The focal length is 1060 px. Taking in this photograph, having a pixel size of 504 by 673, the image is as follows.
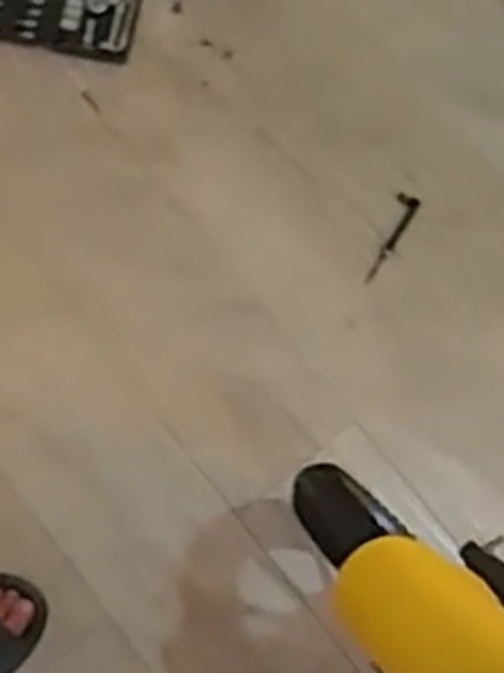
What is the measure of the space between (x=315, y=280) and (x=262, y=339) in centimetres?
10.6

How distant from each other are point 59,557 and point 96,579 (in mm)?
54

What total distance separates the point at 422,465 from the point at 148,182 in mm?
524

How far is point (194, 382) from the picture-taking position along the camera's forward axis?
1.368 m

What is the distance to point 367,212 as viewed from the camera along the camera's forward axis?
4.740ft

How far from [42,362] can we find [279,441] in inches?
12.65

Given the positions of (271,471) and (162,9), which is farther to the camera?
(162,9)

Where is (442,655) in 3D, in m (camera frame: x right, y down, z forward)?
(0.163, 0.273, 0.922)

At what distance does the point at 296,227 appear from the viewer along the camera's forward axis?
4.672 ft

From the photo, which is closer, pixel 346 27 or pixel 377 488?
pixel 377 488

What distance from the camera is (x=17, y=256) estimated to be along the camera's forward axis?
4.580ft

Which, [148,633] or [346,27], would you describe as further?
[346,27]

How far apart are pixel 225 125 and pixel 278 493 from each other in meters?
0.515

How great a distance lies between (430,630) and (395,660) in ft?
0.134

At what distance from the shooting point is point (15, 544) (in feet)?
4.255

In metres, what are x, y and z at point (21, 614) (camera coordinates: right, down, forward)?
(-0.271, 0.326, 1.239)

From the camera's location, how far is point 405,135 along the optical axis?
4.855 feet

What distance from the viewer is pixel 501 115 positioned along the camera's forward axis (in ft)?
4.915

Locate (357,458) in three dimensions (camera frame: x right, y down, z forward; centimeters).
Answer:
(13.3, 15.5, 135.7)

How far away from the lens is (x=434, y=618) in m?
0.928

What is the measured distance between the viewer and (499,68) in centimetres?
151.5
